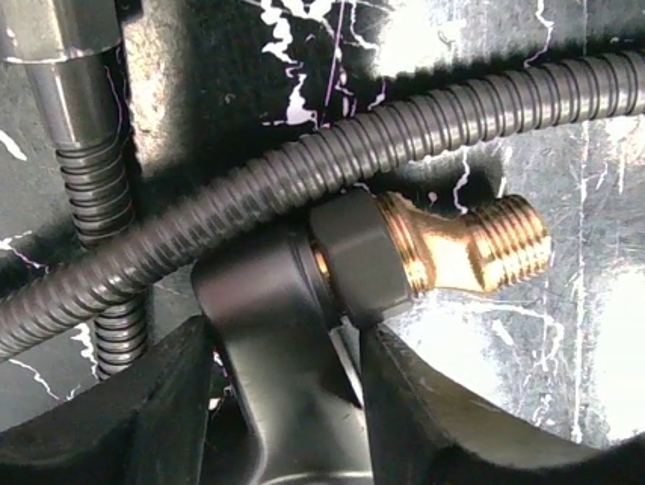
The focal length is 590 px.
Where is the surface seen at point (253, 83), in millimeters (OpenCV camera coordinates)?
(-15, -35, 130)

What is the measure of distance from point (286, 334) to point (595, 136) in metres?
0.09

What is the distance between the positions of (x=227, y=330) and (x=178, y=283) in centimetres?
3.6

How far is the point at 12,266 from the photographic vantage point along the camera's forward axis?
0.491 ft

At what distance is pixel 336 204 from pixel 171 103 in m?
0.04

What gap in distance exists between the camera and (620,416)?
0.647 ft

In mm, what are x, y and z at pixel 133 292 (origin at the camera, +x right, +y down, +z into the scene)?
(-43, 11, 132)

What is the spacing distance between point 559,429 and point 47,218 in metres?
0.17

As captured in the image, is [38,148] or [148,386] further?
[38,148]

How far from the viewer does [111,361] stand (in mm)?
158

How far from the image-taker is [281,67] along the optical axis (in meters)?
0.13

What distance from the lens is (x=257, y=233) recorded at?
0.13 m

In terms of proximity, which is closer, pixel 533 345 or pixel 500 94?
pixel 500 94

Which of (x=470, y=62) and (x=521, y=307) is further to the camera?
(x=521, y=307)

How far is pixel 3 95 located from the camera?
0.13 m

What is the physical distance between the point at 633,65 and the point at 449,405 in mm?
83

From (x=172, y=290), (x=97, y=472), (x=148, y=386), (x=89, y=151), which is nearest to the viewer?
(x=97, y=472)

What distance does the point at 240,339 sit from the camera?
4.98 inches

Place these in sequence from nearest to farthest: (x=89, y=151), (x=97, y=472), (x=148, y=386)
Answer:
(x=97, y=472)
(x=148, y=386)
(x=89, y=151)

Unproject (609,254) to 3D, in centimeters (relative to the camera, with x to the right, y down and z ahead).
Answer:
(7.7, 0.3, 16.2)

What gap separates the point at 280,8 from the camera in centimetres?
12.2

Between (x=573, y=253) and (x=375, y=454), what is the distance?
84 mm

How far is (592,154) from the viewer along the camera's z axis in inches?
5.73
